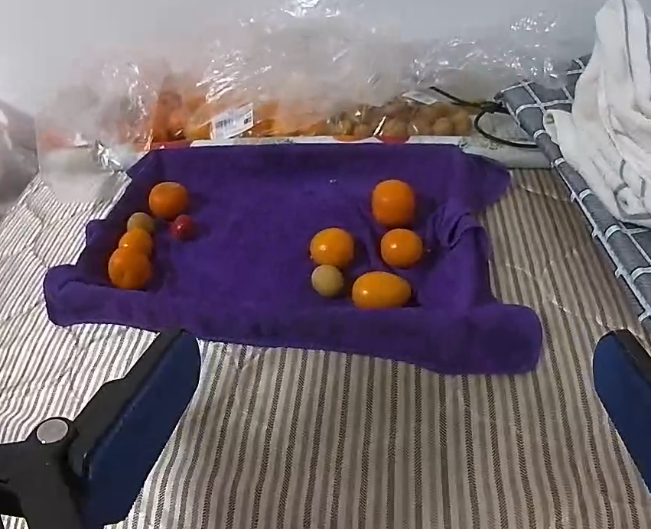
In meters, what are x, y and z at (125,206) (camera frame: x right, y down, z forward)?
(-0.203, -0.051, 0.442)

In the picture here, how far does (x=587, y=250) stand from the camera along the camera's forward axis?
0.360 metres

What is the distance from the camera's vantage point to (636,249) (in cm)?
30.6

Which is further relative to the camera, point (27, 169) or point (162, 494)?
point (27, 169)

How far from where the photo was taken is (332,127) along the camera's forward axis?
1.677 ft

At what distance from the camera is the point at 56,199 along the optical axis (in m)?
0.532

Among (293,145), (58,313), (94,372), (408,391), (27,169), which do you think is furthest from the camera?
(27,169)

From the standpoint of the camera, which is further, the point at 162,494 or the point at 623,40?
the point at 623,40

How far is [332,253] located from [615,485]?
264 mm

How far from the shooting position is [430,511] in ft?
0.805

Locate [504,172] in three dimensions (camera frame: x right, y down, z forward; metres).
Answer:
(0.167, -0.085, 0.414)

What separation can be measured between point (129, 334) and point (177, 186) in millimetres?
159

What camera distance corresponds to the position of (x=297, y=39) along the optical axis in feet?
1.664

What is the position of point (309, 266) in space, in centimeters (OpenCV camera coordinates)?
(-1.3, 0.2, 39.1)

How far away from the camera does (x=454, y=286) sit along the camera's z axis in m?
0.321

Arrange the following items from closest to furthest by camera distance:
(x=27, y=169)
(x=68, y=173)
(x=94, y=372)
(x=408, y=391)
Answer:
(x=408, y=391)
(x=94, y=372)
(x=68, y=173)
(x=27, y=169)

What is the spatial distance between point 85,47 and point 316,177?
441 millimetres

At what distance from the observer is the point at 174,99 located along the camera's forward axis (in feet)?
1.824

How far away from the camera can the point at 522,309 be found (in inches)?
11.80

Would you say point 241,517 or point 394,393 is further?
point 394,393

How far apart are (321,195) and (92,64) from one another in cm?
44.9

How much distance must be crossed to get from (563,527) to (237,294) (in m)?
0.290

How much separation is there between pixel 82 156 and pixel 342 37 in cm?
36.0
